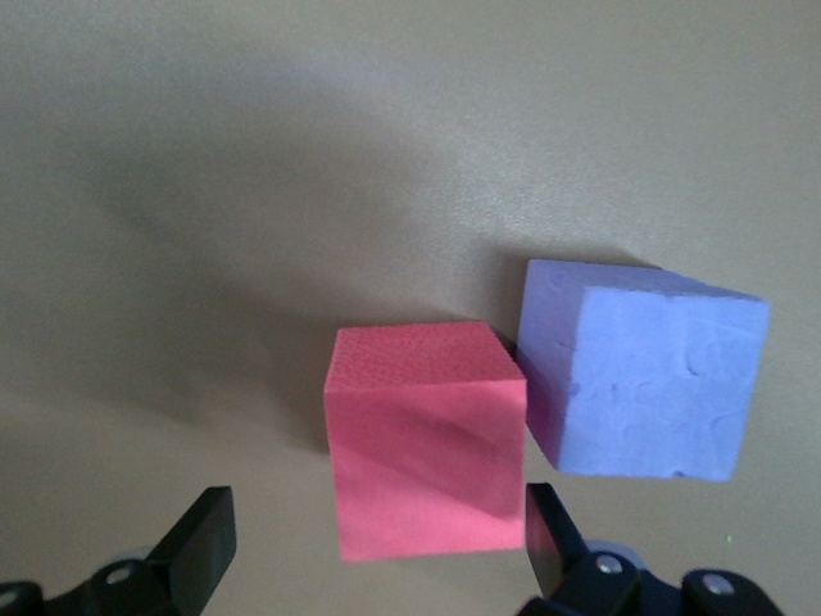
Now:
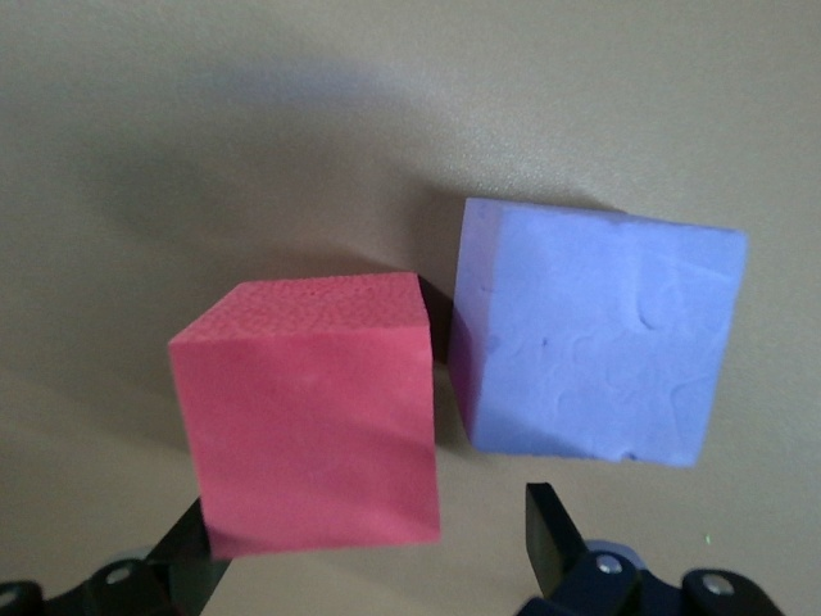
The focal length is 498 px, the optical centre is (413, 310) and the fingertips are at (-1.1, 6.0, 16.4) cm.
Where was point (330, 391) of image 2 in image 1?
[447, 429]
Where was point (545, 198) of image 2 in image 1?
[595, 257]
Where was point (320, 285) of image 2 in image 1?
[411, 334]
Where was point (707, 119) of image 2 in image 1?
[726, 191]
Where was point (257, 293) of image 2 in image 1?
[361, 341]
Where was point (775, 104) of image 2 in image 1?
[781, 178]
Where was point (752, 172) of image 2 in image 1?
[763, 233]
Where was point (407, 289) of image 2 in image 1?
[488, 340]
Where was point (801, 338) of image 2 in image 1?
[805, 366]
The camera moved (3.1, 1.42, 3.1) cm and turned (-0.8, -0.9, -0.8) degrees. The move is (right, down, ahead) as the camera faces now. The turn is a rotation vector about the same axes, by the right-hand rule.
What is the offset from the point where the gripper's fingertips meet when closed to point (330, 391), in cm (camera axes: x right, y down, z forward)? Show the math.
Same point in image 1: (447, 429)
Lens distortion: small
Corrected for the turn = (447, 429) rotated by (0.8, 0.9, 0.8) degrees = (453, 422)
Disparity in x = 453 − 330 = 123 px
Pixels from centre = 453 − 413 = 40 px
Depth = (focal length × move right − pixels from centre × move ahead) ÷ disparity = (498 × 3.1 − 40 × 3.1) ÷ 123 = (1543.8 − 124) ÷ 123 = 1419.8 ÷ 123 = 11.5 cm
Right of the camera = (x − centre x) × depth ÷ focal length = (330 − 413) × 11.5 ÷ 498 = -1.9 cm
Down from the camera = (y − centre y) × depth ÷ focal length = (391 − 310) × 11.5 ÷ 498 = 1.9 cm
From the fingertips = (right, down, depth) − fingertips = (-1.9, 1.9, 11.5) − (-1.1, 6.0, 16.4) = (-0.8, -4.1, -4.9) cm
Between the fingers? no
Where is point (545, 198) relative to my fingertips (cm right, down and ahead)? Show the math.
Same point in image 1: (595, 257)
Lens distortion: small
Corrected for the turn = (595, 257) rotated by (0.8, 0.9, 0.8) degrees = (605, 252)
Disparity in x = 605 − 545 = 60 px
Pixels from centre = 605 − 413 = 192 px
Depth = (focal length × move right − pixels from centre × move ahead) ÷ disparity = (498 × 3.1 − 192 × 3.1) ÷ 60 = (1543.8 − 595.2) ÷ 60 = 948.6 ÷ 60 = 15.8 cm
Right of the camera = (x − centre x) × depth ÷ focal length = (545 − 413) × 15.8 ÷ 498 = 4.2 cm
Down from the camera = (y − centre y) × depth ÷ focal length = (198 − 310) × 15.8 ÷ 498 = -3.6 cm
From the fingertips = (right, down, depth) − fingertips = (4.2, -3.6, 15.8) − (-1.1, 6.0, 16.4) = (5.3, -9.6, -0.6) cm
Between the fingers? no
